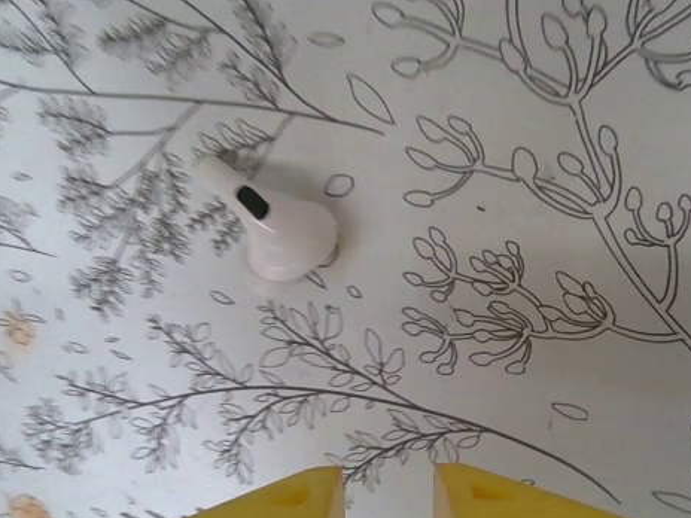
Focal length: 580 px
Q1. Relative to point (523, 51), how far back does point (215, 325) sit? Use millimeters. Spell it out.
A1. forty-two millimetres

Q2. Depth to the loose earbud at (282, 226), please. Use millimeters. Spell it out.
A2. one hundred sixteen millimetres

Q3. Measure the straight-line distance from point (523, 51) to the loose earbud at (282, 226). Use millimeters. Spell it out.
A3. fifty-five millimetres

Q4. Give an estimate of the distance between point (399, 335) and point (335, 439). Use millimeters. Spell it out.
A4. thirty-two millimetres

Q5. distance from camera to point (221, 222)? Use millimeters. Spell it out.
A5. one hundred twenty-six millimetres

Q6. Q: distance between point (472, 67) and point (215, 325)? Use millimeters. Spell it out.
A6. seventy-nine millimetres

